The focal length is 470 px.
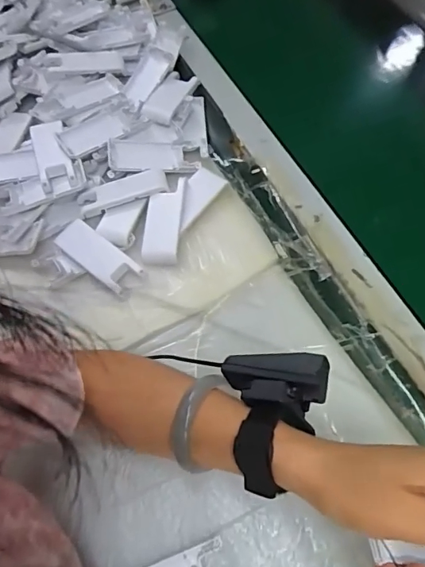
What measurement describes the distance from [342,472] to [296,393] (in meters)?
0.057

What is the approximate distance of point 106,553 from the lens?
14.80 inches

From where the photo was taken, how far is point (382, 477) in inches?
10.02

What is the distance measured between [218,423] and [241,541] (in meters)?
0.118

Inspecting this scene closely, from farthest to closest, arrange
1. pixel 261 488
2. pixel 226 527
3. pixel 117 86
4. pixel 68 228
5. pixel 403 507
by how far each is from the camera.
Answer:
pixel 117 86
pixel 68 228
pixel 226 527
pixel 261 488
pixel 403 507

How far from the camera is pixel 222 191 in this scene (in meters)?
0.527

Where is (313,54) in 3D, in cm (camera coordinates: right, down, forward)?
(20.1, -45.6, 93.6)

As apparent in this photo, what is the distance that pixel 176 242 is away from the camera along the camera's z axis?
0.498 metres

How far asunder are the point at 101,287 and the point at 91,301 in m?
0.018

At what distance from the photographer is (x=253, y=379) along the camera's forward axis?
1.046ft

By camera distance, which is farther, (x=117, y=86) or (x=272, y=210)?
(x=117, y=86)

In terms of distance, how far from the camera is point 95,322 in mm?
468

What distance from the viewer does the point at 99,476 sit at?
40.8cm

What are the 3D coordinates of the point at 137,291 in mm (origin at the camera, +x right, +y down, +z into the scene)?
(-77, 9, 476)

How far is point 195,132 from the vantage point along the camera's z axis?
0.561 metres

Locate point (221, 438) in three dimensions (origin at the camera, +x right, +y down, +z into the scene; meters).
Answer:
(0.006, 0.112, 0.335)

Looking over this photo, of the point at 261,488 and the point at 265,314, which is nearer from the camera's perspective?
the point at 261,488

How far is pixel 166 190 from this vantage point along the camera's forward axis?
508mm

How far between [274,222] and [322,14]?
1.989 ft

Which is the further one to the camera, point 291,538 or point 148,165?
point 148,165

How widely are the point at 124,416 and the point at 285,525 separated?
16.2 cm

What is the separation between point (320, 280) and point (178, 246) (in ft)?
0.509

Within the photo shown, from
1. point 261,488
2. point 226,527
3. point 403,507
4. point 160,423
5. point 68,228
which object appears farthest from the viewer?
point 68,228
